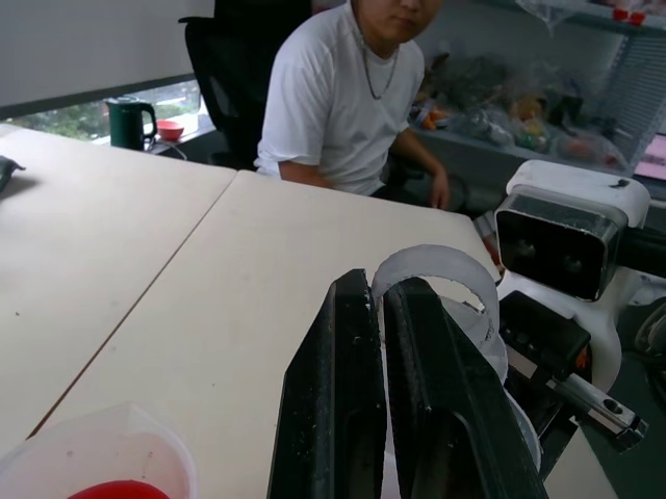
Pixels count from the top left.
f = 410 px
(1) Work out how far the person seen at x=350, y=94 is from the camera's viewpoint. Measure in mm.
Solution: 905 mm
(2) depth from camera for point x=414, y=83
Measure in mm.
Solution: 1037 mm
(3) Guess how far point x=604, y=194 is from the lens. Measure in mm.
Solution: 148 mm
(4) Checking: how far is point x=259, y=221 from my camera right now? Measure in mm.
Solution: 515 mm
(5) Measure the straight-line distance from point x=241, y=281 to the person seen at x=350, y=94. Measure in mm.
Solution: 638 mm
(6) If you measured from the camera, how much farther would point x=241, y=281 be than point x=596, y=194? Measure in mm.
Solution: 259 mm
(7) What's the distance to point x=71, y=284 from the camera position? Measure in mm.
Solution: 358 mm
